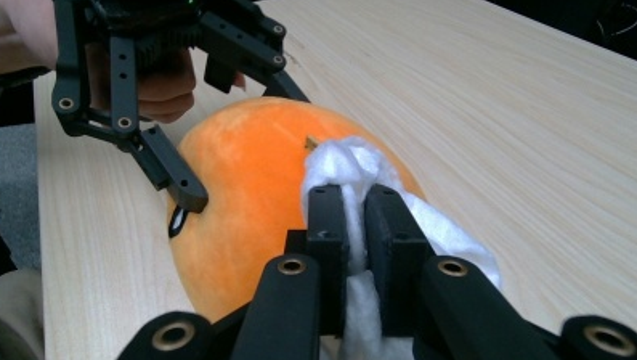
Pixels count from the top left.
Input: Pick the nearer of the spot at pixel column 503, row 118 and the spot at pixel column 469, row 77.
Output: The spot at pixel column 503, row 118.
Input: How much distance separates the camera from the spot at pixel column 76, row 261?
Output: About 22.0cm.
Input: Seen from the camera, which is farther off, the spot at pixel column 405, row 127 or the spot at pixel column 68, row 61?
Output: The spot at pixel column 405, row 127.
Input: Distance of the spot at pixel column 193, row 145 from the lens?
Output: About 15.4cm.
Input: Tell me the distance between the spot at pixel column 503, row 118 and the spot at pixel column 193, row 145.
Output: About 28.8cm.
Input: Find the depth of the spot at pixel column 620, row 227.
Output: About 23.9cm.
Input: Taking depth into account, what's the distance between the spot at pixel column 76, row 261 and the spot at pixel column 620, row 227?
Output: About 36.3cm.
